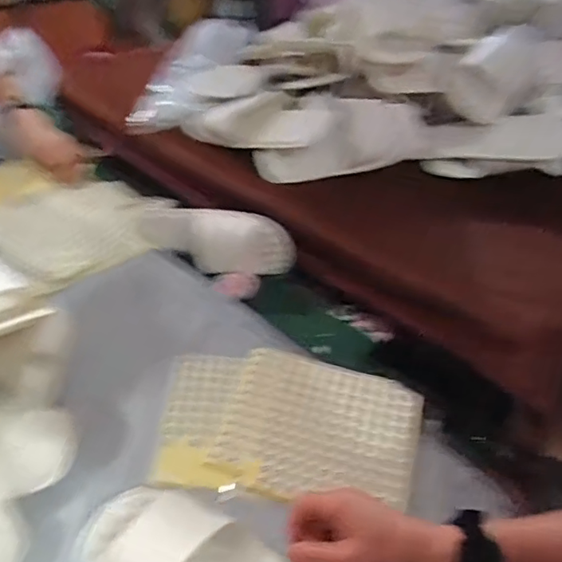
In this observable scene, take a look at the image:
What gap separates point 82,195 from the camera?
91.6cm

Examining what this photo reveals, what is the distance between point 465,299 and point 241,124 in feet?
1.394

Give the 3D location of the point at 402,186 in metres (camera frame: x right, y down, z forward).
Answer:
(0.179, -0.139, 0.818)

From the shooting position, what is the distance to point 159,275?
0.785 metres

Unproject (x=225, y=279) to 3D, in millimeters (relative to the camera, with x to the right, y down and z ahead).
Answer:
(-76, -2, 775)

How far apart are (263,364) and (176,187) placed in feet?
1.246

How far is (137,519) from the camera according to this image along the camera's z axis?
0.500 metres

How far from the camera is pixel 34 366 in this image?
1.976 feet

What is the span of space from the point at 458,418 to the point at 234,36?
2.786 ft

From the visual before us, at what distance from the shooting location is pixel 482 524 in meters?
0.456

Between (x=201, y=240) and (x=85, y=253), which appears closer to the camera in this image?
(x=201, y=240)

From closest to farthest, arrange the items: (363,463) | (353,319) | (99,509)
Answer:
(99,509) < (363,463) < (353,319)

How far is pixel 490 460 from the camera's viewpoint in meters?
0.570

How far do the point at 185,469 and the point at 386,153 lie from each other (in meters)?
0.536

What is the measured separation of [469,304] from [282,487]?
0.285 m

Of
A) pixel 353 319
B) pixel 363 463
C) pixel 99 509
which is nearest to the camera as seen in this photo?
pixel 99 509

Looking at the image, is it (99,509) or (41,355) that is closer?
(99,509)

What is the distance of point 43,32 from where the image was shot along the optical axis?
1.433m

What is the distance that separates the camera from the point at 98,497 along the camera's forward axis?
0.524 metres

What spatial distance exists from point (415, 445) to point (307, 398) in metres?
0.124

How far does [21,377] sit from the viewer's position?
23.08 inches

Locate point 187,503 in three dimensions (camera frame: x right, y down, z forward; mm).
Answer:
(-87, 207, 520)
